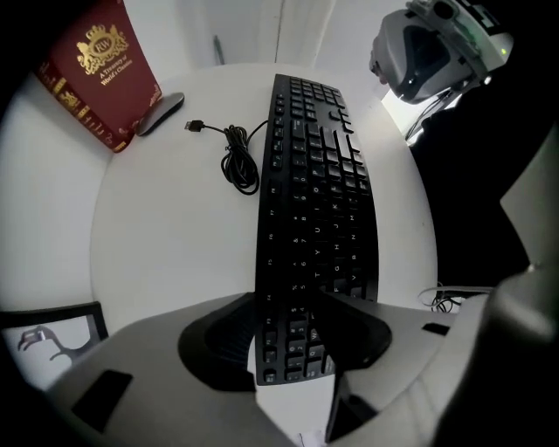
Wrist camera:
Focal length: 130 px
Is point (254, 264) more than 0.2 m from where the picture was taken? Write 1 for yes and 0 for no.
0
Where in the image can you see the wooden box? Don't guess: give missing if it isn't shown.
missing
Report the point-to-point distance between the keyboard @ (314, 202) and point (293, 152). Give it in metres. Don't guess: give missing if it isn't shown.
0.06 m
